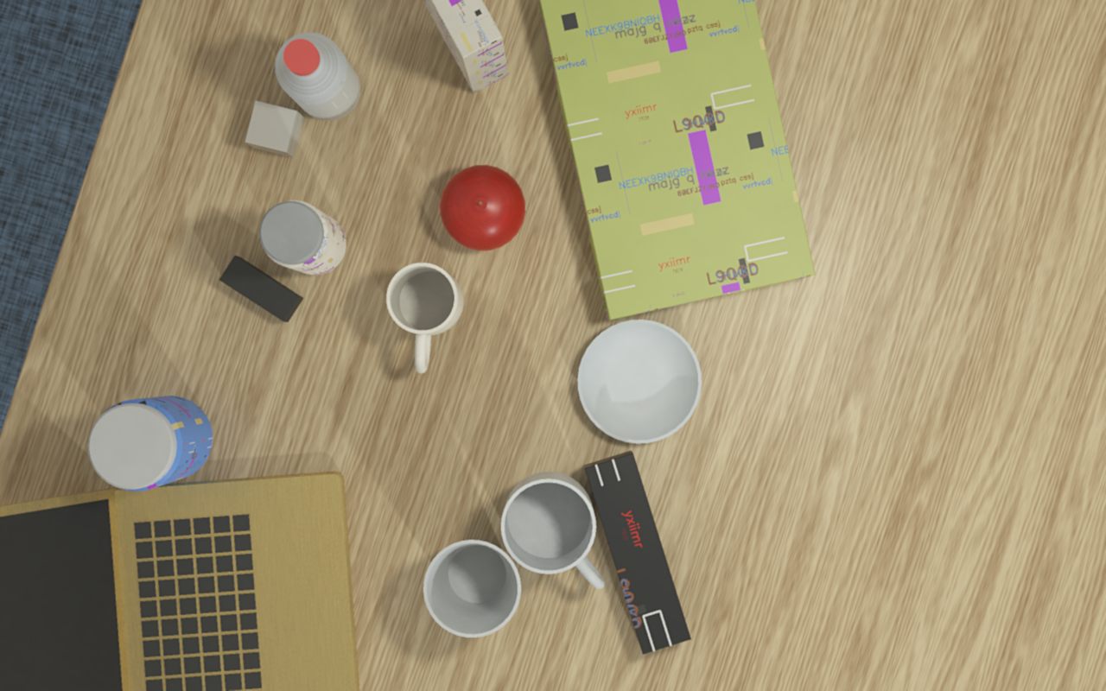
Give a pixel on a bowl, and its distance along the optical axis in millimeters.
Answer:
(639, 381), 1474 millimeters

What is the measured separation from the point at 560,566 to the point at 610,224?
1.054 feet

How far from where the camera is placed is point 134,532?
1.465 m

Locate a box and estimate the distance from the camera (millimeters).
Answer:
(637, 552), 1436 millimeters

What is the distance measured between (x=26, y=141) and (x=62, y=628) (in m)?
1.111

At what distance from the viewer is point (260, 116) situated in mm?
1439

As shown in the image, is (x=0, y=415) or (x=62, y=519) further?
(x=0, y=415)

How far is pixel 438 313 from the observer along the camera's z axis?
147.4cm

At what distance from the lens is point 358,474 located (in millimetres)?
1477

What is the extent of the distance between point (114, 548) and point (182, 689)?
0.151m

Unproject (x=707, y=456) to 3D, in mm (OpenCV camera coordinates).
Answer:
(150, 108, 1477)

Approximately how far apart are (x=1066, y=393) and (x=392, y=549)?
67.2 cm

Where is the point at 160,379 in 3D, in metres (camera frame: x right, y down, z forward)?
(-0.382, 0.033, 1.478)

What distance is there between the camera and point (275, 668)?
146.4 centimetres

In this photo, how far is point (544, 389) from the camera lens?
4.848 ft

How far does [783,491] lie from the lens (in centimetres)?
147.7

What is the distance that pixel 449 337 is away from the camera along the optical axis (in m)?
1.478
